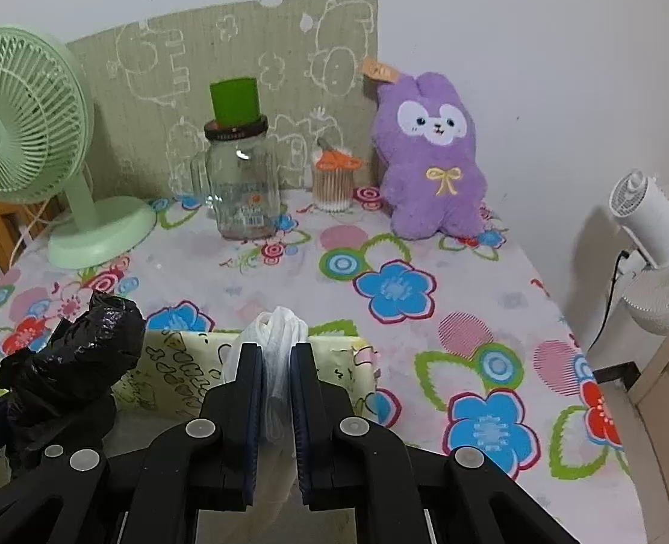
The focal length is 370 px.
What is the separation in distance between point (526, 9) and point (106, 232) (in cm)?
68.3

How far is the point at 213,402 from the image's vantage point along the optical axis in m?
0.09

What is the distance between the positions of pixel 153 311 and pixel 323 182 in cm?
26.1

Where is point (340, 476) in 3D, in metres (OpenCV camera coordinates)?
(0.003, 0.041, 0.067)

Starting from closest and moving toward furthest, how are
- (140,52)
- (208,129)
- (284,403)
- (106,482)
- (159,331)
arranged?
(106,482)
(284,403)
(159,331)
(208,129)
(140,52)

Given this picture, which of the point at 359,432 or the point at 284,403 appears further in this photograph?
the point at 284,403

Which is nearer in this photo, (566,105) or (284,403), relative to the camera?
(284,403)

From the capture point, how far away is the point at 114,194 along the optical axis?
0.53 m

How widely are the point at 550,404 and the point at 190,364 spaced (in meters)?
0.28

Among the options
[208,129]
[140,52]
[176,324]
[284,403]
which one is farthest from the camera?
[140,52]

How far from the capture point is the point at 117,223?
17.27 inches

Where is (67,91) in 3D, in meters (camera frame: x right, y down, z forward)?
(-0.246, -0.174, 0.253)

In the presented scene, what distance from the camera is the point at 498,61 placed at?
1.456 ft

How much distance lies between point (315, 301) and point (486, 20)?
453 mm

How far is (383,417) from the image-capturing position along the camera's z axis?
0.844ft

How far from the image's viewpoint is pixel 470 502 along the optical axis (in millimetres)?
55

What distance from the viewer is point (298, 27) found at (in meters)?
0.41

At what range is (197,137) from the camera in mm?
492

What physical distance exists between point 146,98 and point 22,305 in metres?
0.34

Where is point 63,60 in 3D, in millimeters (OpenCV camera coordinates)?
(-243, -200, 234)

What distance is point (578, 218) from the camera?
24.15 inches

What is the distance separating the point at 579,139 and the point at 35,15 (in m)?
0.91

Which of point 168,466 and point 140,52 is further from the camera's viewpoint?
point 140,52
